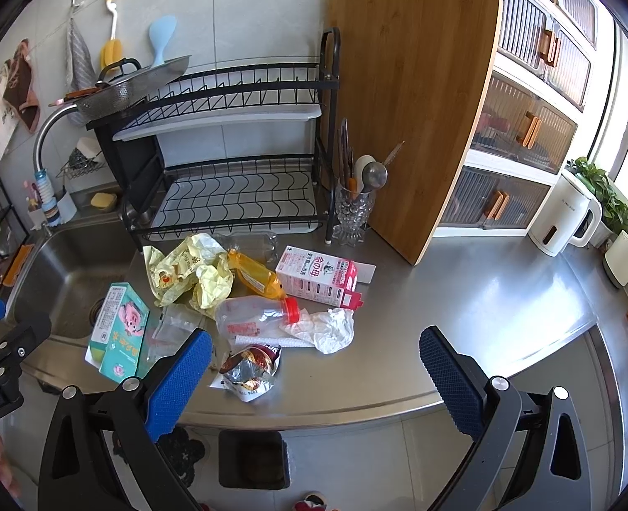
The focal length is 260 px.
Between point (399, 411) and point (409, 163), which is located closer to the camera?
point (399, 411)

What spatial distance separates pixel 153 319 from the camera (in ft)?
1.23

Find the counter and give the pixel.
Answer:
(480, 302)

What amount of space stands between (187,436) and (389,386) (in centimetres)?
103.3

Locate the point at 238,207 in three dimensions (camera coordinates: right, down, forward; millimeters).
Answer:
(-159, -102, 517)

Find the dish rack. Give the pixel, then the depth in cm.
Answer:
(231, 161), 59.6 cm

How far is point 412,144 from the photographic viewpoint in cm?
36.1

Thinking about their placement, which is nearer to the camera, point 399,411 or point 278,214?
point 399,411

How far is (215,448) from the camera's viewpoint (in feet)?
2.64

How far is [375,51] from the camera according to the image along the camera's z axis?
0.32 m

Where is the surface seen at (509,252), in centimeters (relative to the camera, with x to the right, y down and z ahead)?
(51.7, -1.1, 53.3)

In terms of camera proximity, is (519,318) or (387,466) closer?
(519,318)

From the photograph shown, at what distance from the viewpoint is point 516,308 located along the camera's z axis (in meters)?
0.42

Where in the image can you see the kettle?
(563, 215)

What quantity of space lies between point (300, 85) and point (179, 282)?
350mm

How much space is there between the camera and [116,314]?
0.940ft

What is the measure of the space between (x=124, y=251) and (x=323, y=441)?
1.05 m

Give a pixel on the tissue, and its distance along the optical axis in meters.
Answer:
[329,327], 0.372 meters

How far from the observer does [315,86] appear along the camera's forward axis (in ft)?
0.92

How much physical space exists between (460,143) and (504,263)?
386 mm

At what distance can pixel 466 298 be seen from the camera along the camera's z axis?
0.43 meters
